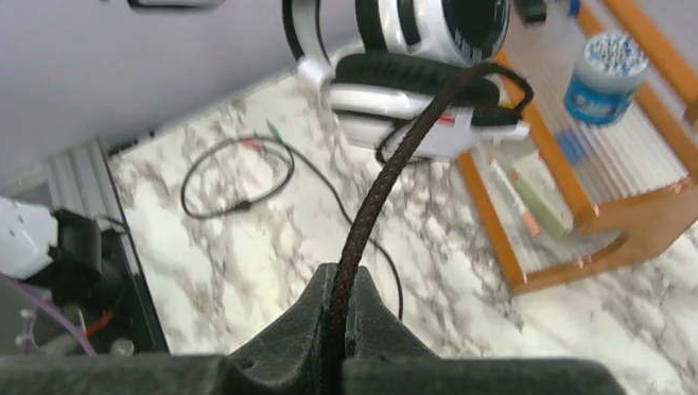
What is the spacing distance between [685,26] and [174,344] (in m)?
0.630

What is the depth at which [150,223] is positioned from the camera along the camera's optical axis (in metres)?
0.673

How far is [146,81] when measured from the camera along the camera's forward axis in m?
0.745

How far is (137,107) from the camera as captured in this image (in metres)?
0.770

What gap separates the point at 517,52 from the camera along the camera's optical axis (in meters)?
0.553

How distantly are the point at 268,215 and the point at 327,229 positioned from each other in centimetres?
8.9

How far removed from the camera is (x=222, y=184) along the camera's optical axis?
0.694m

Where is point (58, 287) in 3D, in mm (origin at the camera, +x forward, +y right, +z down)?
(515, -323, 100)

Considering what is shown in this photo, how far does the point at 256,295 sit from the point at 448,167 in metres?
0.319

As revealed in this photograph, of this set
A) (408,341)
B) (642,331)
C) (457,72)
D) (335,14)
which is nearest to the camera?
(408,341)

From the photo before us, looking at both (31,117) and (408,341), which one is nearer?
(408,341)

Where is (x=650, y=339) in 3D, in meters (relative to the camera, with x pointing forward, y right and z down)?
(0.498, 0.341, 0.160)

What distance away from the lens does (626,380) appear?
478 mm

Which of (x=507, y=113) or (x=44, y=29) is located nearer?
(x=507, y=113)

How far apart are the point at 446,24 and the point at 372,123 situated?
6.2 centimetres

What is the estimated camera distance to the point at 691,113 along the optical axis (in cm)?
30.6

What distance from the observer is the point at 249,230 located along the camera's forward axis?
644mm

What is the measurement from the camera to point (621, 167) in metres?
0.460

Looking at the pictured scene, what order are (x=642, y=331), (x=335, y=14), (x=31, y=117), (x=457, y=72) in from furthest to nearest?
1. (x=335, y=14)
2. (x=31, y=117)
3. (x=642, y=331)
4. (x=457, y=72)

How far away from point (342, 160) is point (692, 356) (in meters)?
0.495

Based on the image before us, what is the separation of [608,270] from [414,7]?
0.454m

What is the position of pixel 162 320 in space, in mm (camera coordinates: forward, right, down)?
(590, -239, 157)
